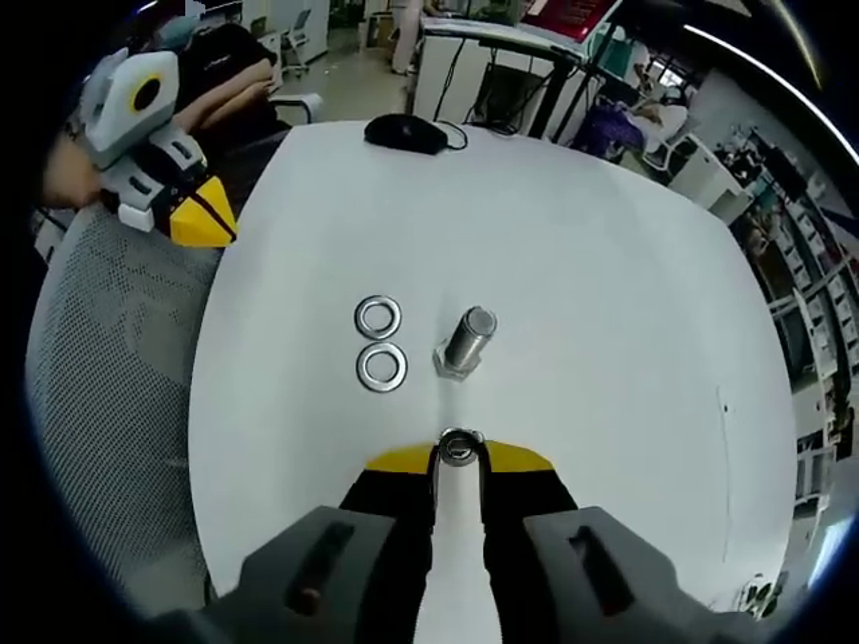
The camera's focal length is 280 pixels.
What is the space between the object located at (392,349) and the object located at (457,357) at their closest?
2 cm
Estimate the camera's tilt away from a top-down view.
26°
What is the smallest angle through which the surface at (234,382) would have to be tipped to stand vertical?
90°
